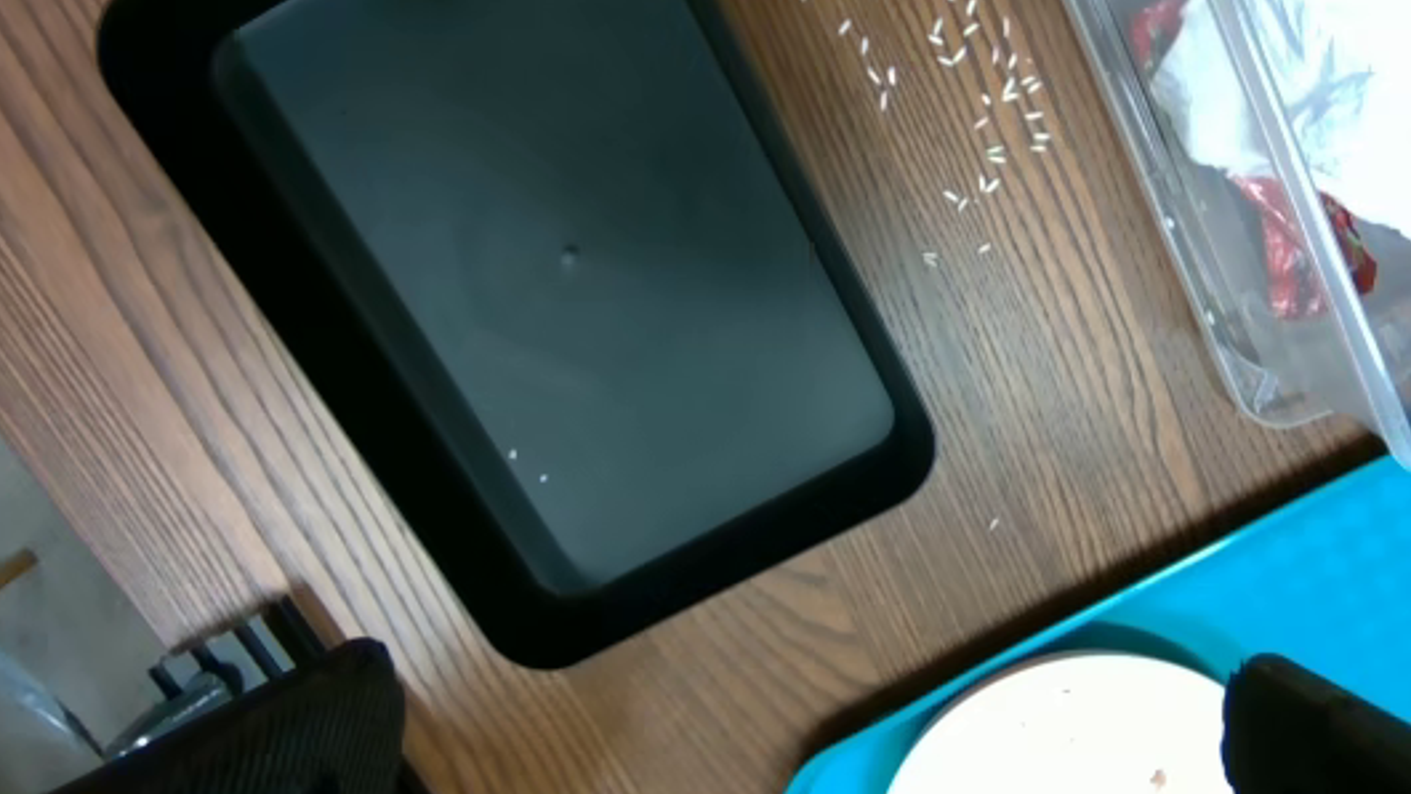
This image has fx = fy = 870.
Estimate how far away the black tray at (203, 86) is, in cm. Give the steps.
True size ≈ 19.1 cm
Edges: (294, 353), (767, 108)
Apparent size = √((767 - 294)² + (353 - 108)²) = 533 px
Distance from the camera = focal length × true size / apparent size = 870 × 19.1 / 533 = 31.2 cm
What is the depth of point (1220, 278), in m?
0.340
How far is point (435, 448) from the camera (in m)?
0.341
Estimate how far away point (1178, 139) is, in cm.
31.9
